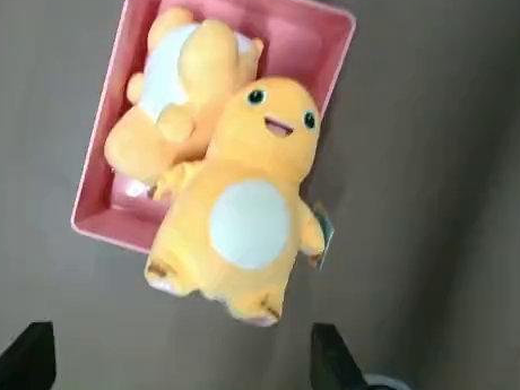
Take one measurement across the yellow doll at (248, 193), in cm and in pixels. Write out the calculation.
True size ≈ 23.2 cm
Endpoints: (210, 298), (290, 81)
Size in pixels = √((290 − 210)² + (298 − 81)²) = 231 px
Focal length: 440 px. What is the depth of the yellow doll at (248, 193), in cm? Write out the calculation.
Distance = focal length × true size ÷ size in pixels = 440 × 23.2 ÷ 231 = 44.2 cm
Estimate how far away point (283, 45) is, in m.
0.561
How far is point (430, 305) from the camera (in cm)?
62.7
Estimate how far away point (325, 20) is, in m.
0.499
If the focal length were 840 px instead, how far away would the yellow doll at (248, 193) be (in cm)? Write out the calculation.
Distance = focal length × true size ÷ size in pixels = 840 × 23.2 ÷ 231 = 84.4 cm
